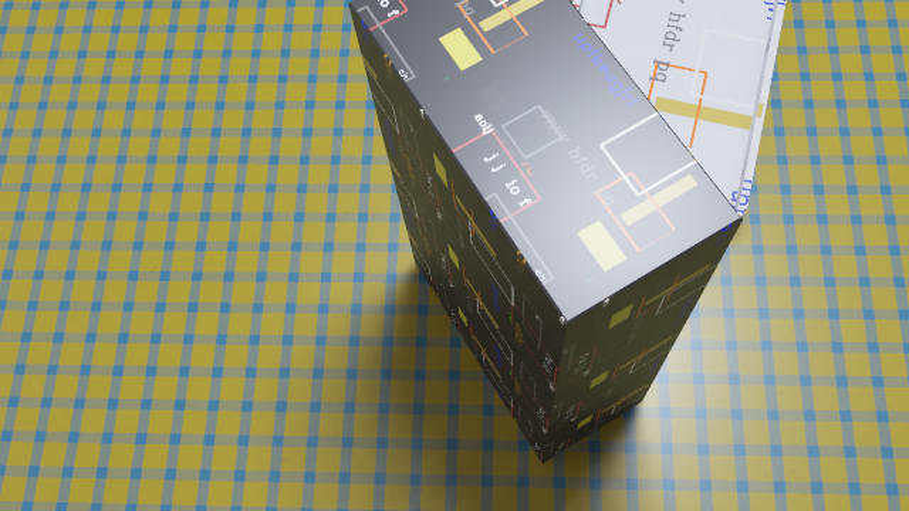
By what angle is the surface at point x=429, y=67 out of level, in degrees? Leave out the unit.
0

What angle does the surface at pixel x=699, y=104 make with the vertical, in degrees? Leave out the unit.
90

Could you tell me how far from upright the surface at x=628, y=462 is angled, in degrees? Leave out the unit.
90

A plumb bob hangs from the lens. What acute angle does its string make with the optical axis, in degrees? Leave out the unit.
22

